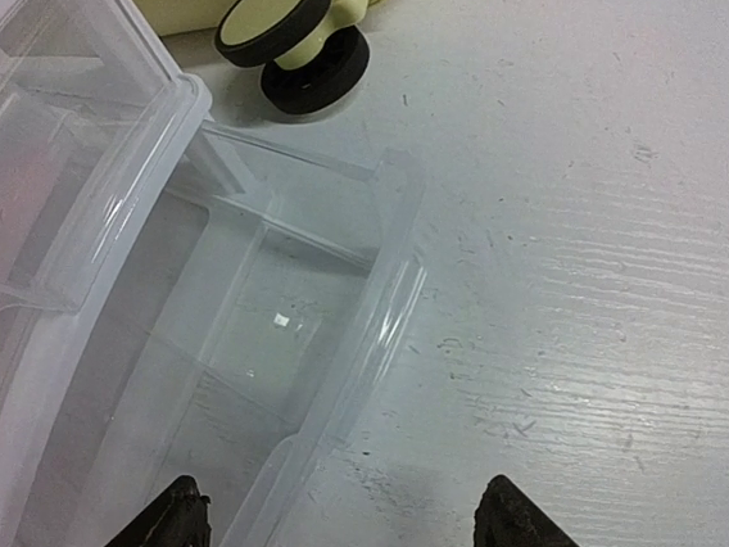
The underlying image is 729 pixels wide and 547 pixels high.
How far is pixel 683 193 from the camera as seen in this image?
154 mm

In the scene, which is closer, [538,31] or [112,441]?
[112,441]

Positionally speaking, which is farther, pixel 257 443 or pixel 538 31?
pixel 538 31

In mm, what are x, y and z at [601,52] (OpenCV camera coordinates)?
(124, -115, 186)

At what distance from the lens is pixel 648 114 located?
6.68 inches

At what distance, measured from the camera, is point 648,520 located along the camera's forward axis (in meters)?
0.12

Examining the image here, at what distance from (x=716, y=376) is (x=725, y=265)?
0.05 metres

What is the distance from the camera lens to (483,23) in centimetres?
20.3

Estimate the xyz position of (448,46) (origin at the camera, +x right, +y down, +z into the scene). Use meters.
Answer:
(0.043, -0.114, 0.200)

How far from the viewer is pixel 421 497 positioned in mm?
134

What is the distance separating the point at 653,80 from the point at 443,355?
0.18 metres

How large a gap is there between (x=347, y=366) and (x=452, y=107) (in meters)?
0.12

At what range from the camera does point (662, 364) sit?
134 mm

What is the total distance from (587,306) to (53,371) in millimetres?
172

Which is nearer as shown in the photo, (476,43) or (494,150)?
(494,150)

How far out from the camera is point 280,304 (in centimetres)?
16.6

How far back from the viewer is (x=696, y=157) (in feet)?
0.52

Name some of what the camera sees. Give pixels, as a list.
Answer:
- pulled-out clear drawer [268,348]
